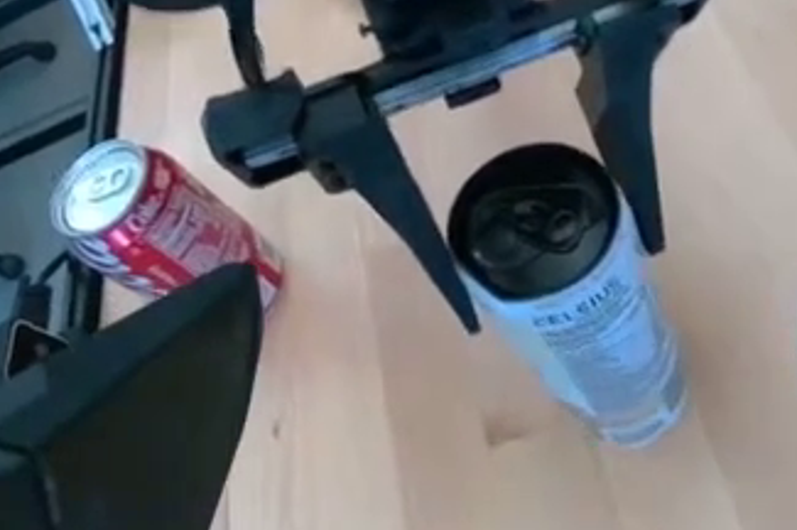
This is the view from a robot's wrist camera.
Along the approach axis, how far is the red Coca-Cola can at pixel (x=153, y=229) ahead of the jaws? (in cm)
Roughly 25.0cm.
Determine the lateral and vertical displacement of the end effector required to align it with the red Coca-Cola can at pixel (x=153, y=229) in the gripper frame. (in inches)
Shift 6.2in to the left and 3.9in down.
